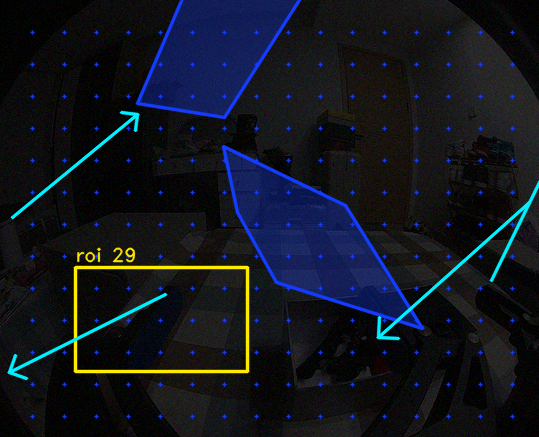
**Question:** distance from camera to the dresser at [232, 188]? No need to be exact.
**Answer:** 162 cm

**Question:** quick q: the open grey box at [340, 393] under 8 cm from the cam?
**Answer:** no

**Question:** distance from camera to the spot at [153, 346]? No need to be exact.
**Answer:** 6 cm

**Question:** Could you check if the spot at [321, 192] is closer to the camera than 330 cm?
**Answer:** yes

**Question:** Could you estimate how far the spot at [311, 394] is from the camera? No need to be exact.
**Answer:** 10 cm

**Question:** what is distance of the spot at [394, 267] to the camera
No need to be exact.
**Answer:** 36 cm

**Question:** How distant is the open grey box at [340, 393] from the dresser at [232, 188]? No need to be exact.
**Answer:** 163 cm

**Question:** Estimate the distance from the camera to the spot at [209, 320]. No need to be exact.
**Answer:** 24 cm

